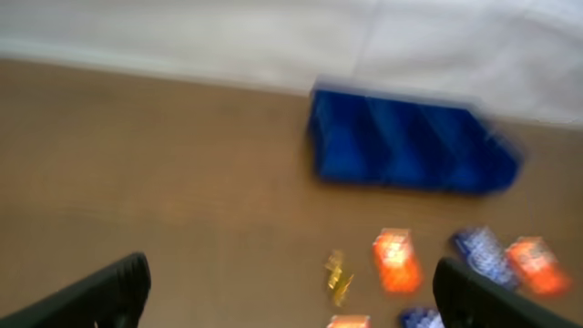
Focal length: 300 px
Which way the blue packet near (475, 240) moves to reach the blue tray near (375, 145), left or right in the image: left.
In this shot, the vertical image direction of the blue packet with respect to the blue tray near (375, 145) is down.
Considering only the image's vertical axis, the way the blue tray near (375, 145) lies from the small orange plastic candy box near (395, 259) is up.
The direction the small orange plastic candy box near (395, 259) must move sideways to be horizontally centred in the image is left.
